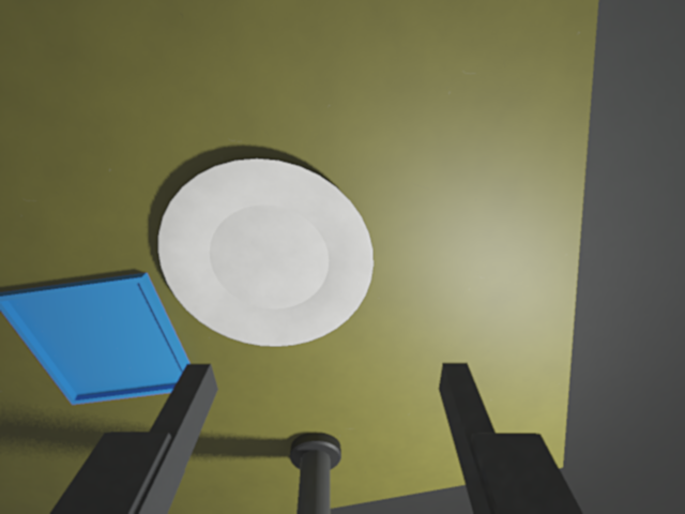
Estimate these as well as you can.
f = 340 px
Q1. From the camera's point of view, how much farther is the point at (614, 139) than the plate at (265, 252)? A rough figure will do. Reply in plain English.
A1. Approximately 70 cm.

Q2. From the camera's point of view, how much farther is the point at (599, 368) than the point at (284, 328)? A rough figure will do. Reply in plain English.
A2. Approximately 116 cm.

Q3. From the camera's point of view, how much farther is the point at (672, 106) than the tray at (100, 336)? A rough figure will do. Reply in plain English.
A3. Approximately 61 cm.

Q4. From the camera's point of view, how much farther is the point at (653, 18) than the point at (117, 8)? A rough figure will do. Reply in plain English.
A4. Approximately 66 cm.

